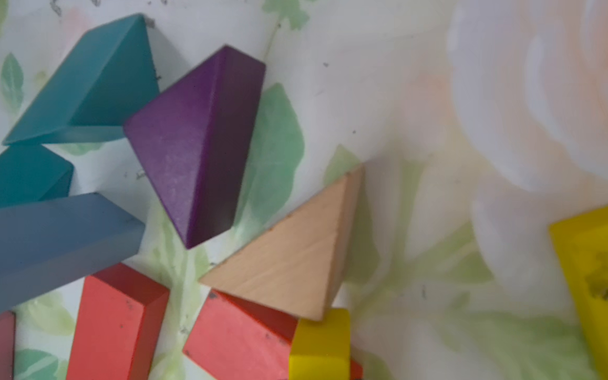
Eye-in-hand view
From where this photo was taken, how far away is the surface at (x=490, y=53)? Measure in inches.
4 inches, roughly.
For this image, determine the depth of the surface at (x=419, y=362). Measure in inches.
I'd say 5 inches.
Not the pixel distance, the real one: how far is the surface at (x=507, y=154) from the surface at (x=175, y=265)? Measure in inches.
Estimated: 5 inches.
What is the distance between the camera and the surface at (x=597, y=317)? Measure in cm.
Roughly 9 centimeters from the viewpoint.
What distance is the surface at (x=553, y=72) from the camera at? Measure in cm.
It's 10 centimeters away.
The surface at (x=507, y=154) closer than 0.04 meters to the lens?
no
